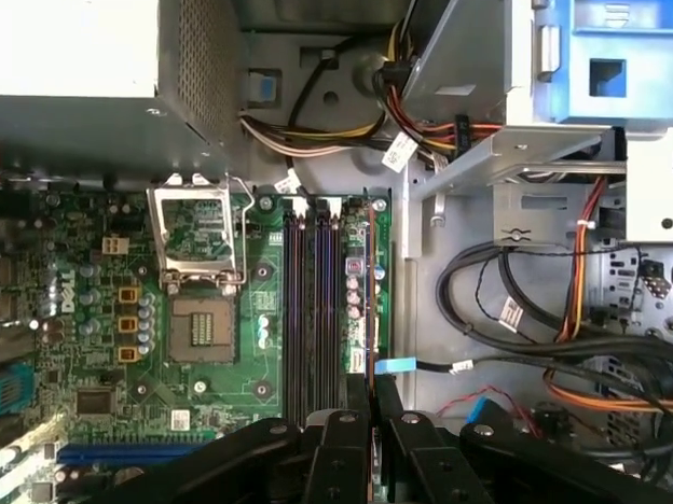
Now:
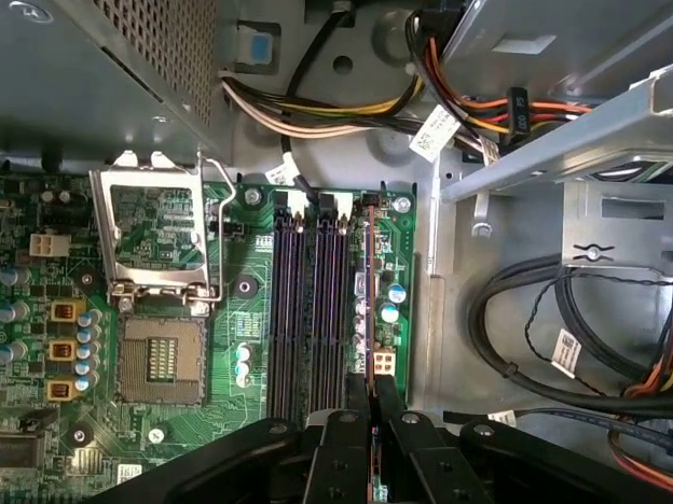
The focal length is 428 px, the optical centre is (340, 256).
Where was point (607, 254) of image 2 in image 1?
[526, 236]
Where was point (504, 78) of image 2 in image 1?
[450, 107]
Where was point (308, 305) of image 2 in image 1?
[311, 284]
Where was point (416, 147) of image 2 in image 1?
[387, 161]
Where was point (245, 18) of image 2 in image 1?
[254, 66]
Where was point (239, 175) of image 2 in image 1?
[255, 186]
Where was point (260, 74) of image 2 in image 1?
[267, 109]
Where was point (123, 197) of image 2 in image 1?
[167, 207]
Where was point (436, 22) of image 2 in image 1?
[393, 76]
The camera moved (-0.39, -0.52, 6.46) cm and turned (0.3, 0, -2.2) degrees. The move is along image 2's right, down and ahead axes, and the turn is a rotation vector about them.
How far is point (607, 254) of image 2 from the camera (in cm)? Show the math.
Match in image 1: (526, 236)
Lens distortion: small
Without the rotation = (526, 236) rotated by (-0.3, 0, 2.2) degrees = (527, 245)
Parallax in x = 527 − 607 = -80 px
Pixels from centre = 527 − 340 = 187 px
Depth = (focal length × move right − pixels from centre × move ahead) ÷ parallax = (428 × (-0.39) − 187 × 6.46) ÷ (-80) = (-166.92 − 1208.02) ÷ (-80) = -1374.94 ÷ (-80) = 17.2 cm
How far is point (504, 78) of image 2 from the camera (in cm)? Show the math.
Match in image 1: (450, 107)
Lens distortion: small
Without the rotation = (450, 107) rotated by (-0.3, 0, 2.2) degrees = (455, 114)
Parallax in x = 455 − 504 = -49 px
Pixels from centre = 455 − 340 = 115 px
Depth = (focal length × move right − pixels from centre × move ahead) ÷ parallax = (428 × (-0.39) − 115 × 6.46) ÷ (-49) = (-166.92 − 742.9) ÷ (-49) = -909.82 ÷ (-49) = 18.6 cm
